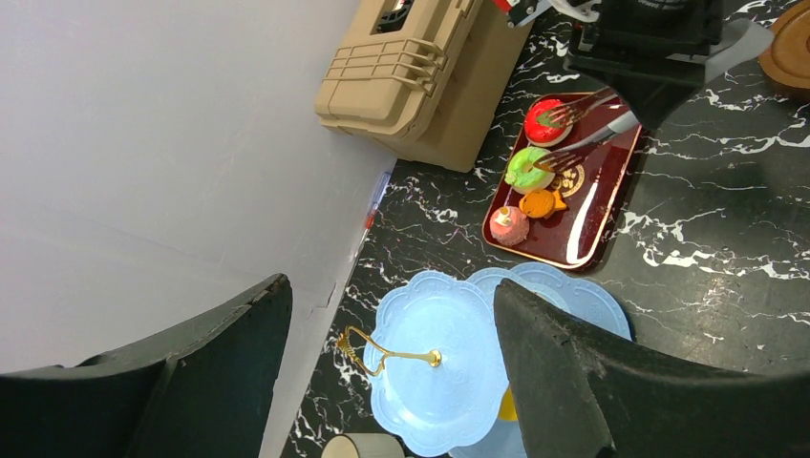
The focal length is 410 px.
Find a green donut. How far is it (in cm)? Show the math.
Pixel: (524, 170)
Edges: (520, 148), (533, 191)
Size in pixels = sqrt((533 - 520)^2 + (191 - 148)^2) = 45 px
Real size: about 6.6 cm
Distance from the camera = focal length * real size / size in pixels = 410 * 6.6 / 45 = 60.1 cm
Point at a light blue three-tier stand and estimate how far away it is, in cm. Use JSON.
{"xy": [446, 355], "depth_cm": 36.3}
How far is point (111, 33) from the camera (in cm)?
55.0
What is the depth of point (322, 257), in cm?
80.2
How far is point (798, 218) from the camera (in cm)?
38.7
